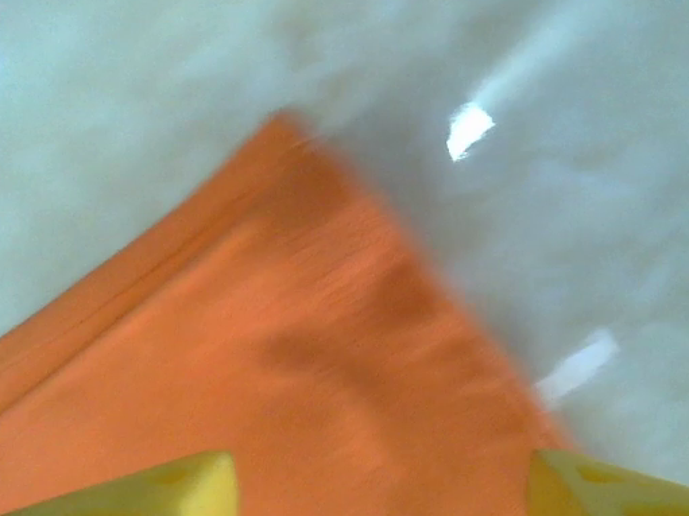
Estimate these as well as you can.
- Camera-to-surface at 97,256 range?
- 16.1 cm
- Camera-to-surface at 233,376 range?
- 16.2 cm
- Camera-to-surface at 219,305 range?
- 15.9 cm
- Camera-to-surface at 101,268 range?
- 16.1 cm
- Camera-to-surface at 660,447 range?
- 15.5 cm
- Camera-to-surface at 533,267 range?
- 14.9 cm
